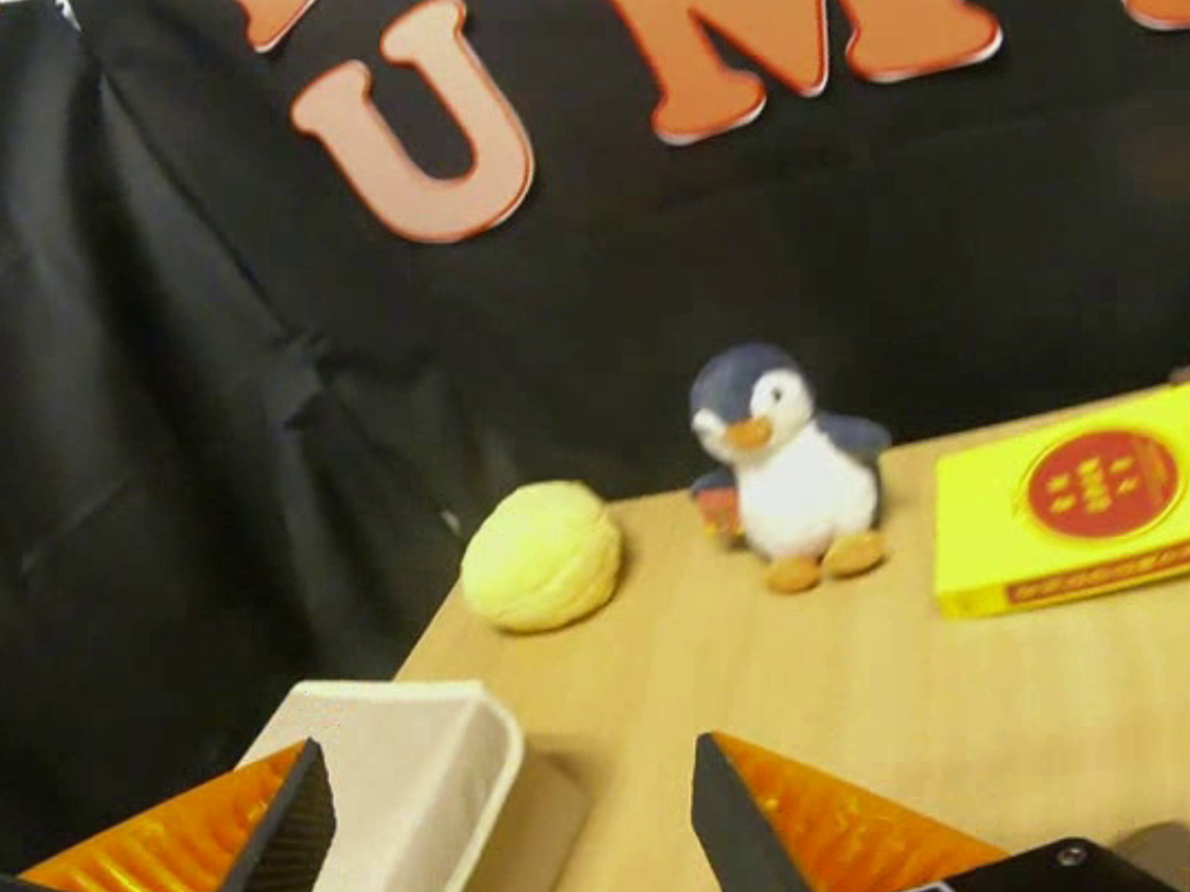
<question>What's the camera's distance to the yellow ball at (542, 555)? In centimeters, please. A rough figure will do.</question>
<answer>68 centimeters</answer>
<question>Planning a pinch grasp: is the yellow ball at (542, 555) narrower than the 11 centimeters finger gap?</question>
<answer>no</answer>
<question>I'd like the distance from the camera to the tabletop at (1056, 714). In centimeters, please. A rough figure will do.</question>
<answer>34 centimeters</answer>
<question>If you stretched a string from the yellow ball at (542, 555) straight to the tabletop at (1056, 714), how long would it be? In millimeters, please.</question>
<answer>480 millimeters</answer>
